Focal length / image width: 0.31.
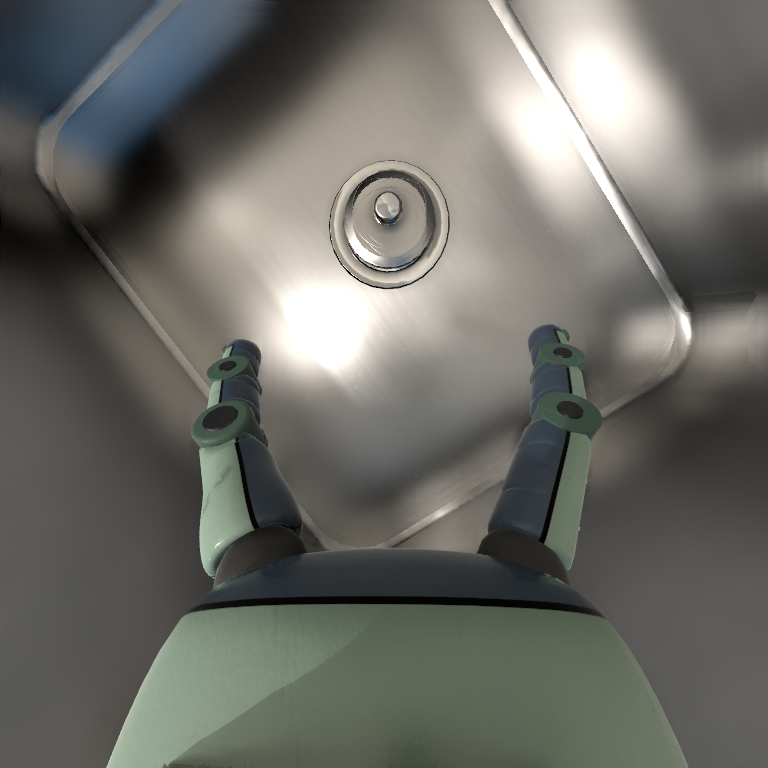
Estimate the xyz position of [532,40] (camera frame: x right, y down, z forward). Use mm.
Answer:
(99, -229, 183)

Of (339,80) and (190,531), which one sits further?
(339,80)

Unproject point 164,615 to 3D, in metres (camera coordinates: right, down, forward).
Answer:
(-0.106, 0.111, 0.132)

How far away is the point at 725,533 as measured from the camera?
11.8 cm

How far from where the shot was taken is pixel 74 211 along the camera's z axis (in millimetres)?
220

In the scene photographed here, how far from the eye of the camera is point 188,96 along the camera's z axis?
204 mm

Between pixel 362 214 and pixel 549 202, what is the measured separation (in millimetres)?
137

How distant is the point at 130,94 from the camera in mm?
206

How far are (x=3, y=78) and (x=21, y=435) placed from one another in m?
0.250

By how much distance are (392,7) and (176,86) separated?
165 mm

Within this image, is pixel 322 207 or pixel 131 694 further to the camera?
pixel 322 207

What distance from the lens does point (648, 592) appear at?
0.385ft

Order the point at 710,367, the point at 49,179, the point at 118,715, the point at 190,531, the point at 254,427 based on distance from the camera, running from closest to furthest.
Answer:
1. the point at 254,427
2. the point at 118,715
3. the point at 190,531
4. the point at 710,367
5. the point at 49,179

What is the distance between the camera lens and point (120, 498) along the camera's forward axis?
14.4 centimetres

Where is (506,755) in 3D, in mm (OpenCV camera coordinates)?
(9, 26, 19)

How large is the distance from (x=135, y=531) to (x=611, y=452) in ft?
0.944

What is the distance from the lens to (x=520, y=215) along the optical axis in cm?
20.2

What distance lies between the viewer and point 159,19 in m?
0.198

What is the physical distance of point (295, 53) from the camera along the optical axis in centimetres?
19.6

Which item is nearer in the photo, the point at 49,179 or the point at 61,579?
the point at 61,579

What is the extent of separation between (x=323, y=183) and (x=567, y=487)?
245 millimetres

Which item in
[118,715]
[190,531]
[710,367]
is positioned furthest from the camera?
[710,367]

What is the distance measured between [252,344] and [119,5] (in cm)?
29.5
